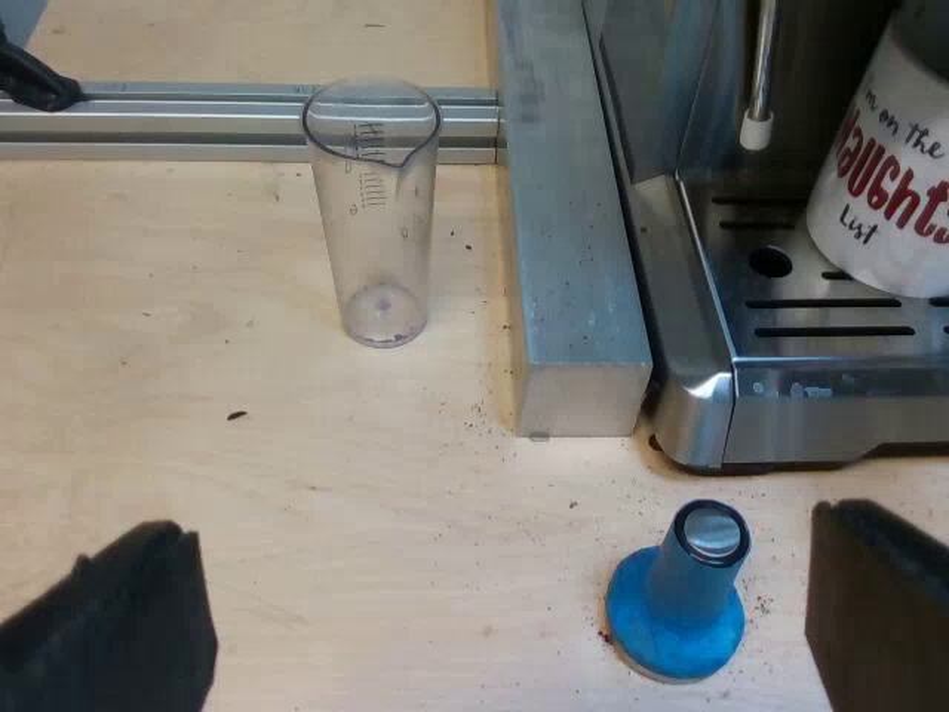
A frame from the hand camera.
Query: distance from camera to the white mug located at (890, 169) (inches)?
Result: 13 inches
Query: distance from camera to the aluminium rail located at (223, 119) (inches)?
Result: 18 inches
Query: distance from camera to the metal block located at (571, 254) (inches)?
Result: 15 inches
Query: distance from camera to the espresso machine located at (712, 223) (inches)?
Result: 16 inches
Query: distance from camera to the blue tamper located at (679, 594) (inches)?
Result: 12 inches
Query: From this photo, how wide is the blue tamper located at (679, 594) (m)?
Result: 0.05 metres
